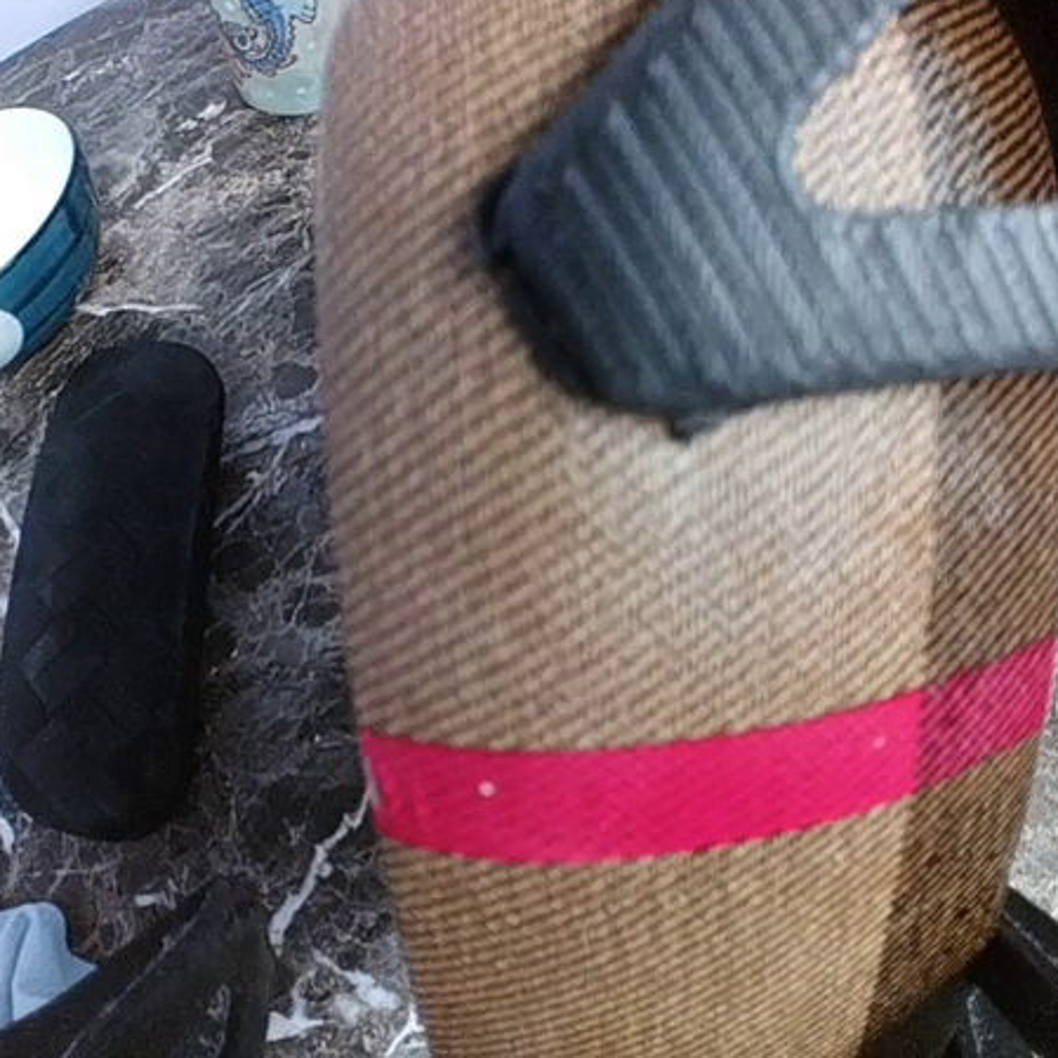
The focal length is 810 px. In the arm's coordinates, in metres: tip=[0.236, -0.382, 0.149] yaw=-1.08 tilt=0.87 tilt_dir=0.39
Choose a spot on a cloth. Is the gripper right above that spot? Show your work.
Cloth: pixel (3, 962)
Where the gripper would land: (598, 923)
Gap right in the image ≈ -0.164 m
Gap up in the image ≈ -0.041 m
Image right, in the arm's axes = (cos(yaw), sin(yaw)) = (cos(-1.08), sin(-1.08)) = (0.471, -0.882)
Image up, in the arm's axes = (-sin(yaw), cos(yaw)) = (0.882, 0.471)
Move = gap right · image right + gap up · image up = -0.164 · (0.471, -0.882) + (-0.041) · (0.882, 0.471) = (-0.113, 0.125) m
New position = tip + move = (0.236, -0.382) + (-0.113, 0.125) = (0.123, -0.257) m
Distance to move = √((-0.113)² + 0.125²) = 0.169 m
Lined up (within 0.02 m)? 0.169 ≥ 0.02, so no
